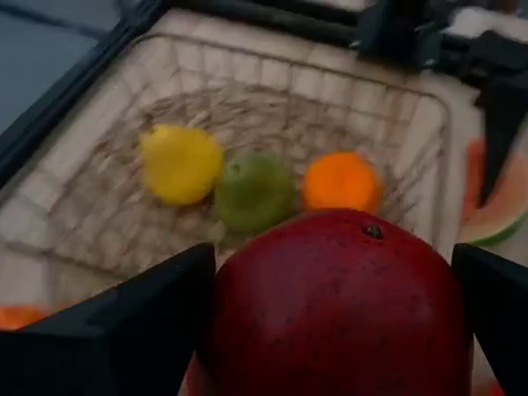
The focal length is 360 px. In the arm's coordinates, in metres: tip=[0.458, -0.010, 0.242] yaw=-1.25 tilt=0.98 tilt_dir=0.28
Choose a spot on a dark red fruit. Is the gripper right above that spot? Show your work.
Dark red fruit: pixel (337, 297)
Going straight down, the gripper lands at: (339, 263)
Offset right in the image: about -0.006 m
Offset up in the image: about -0.020 m
Image right, in the arm's axes = (cos(yaw), sin(yaw)) = (cos(-1.25), sin(-1.25)) = (0.315, -0.949)
Image up, in the arm's axes = (-sin(yaw), cos(yaw)) = (0.949, 0.315)
Move = offset right * image right + offset up * image up = -0.006 * (0.315, -0.949) + (-0.020) * (0.949, 0.315) = (-0.021, -0.001) m
Target = tip + move = (0.458, -0.010) + (-0.021, -0.001) = (0.437, -0.011) m
Distance to move = sqrt((-0.021)^2 + (-0.001)^2) = 0.021 m
Lined up (within 0.02 m)? 0.021 >= 0.02, so no
